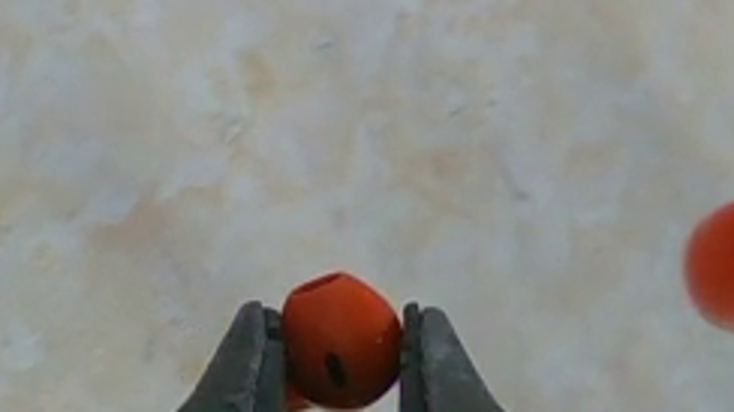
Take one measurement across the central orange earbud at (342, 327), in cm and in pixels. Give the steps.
Physical span ≈ 1.6 cm
Edge pixels: (342, 275), (342, 410)
Span in the image = 410 - 275 = 135 px
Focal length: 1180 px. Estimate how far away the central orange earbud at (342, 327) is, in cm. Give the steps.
Depth = focal length * physical span / span in the image = 1180 * 1.6 / 135 = 14.0 cm
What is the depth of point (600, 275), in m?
0.48
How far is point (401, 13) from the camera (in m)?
0.47
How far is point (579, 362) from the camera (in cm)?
45.5
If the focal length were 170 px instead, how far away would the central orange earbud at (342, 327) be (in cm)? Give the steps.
Depth = focal length * physical span / span in the image = 170 * 1.6 / 135 = 2.0 cm
